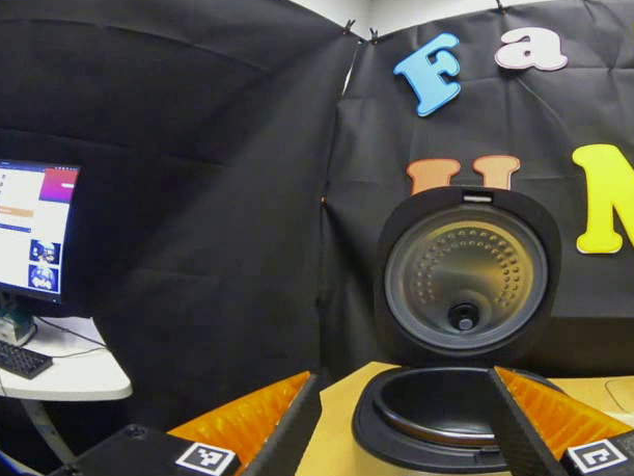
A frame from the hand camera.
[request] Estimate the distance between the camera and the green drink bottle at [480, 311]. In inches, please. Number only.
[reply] not in frame
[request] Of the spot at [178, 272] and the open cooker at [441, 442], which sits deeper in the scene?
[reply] spot at [178, 272]
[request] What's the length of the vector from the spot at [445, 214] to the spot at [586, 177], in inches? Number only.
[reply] 20.3
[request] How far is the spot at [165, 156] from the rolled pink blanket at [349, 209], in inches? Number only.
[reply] not in this picture
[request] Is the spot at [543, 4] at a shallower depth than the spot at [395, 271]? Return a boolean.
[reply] false
